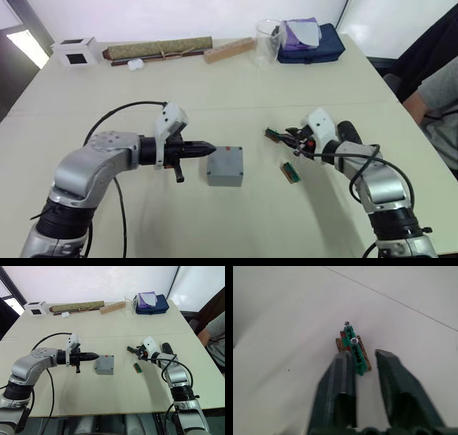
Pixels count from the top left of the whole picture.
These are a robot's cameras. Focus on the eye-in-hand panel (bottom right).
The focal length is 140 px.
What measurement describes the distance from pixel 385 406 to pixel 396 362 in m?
0.026

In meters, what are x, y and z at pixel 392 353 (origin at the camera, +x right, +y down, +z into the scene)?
(0.030, 0.003, 0.086)

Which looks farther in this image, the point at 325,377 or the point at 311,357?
the point at 311,357

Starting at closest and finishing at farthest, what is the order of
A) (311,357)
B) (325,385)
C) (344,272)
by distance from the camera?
1. (325,385)
2. (311,357)
3. (344,272)

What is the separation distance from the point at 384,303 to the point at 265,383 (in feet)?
0.525

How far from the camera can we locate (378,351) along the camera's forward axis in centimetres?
9.5

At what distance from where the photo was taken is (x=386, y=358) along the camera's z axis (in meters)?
0.079

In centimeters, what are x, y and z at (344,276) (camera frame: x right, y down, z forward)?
(-0.1, -11.1, 20.8)

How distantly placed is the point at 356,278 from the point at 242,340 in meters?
0.168

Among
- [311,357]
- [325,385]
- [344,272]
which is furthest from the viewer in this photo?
[344,272]

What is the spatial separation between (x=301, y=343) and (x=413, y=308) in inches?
5.62

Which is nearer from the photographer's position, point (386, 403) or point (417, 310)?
point (386, 403)

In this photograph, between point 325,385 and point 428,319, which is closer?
point 325,385

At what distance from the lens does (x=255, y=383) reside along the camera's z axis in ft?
0.386

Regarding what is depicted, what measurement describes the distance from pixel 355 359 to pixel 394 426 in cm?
5.1

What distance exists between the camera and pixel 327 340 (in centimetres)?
14.4

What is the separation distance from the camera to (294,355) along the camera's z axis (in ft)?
0.441

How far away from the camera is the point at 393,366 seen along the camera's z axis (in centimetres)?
7.2

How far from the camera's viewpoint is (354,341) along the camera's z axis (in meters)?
0.115

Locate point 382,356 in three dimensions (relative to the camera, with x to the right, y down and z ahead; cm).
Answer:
(2.3, 0.4, 8.6)

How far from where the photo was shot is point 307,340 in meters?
0.143

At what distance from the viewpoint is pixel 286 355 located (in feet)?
0.440

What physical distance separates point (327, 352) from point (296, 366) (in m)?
0.033
